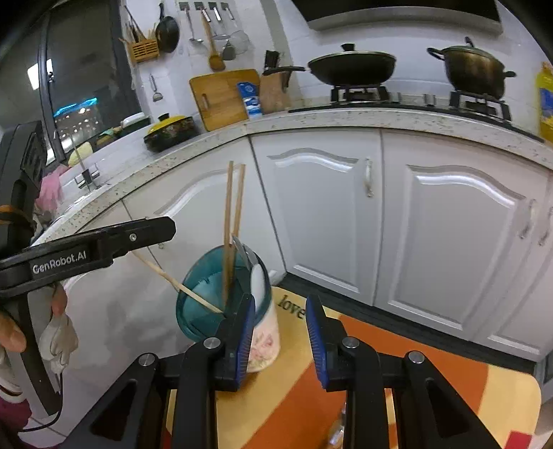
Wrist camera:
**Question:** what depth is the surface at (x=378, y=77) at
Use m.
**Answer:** 0.555 meters

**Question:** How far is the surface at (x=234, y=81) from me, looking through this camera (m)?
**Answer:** 0.892 meters

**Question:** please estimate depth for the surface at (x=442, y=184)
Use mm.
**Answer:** 393 millimeters

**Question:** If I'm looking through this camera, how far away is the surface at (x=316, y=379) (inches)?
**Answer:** 9.0 inches

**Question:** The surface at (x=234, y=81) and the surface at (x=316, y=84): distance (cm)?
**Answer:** 43.1 centimeters

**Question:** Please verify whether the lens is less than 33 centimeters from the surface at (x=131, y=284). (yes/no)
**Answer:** no

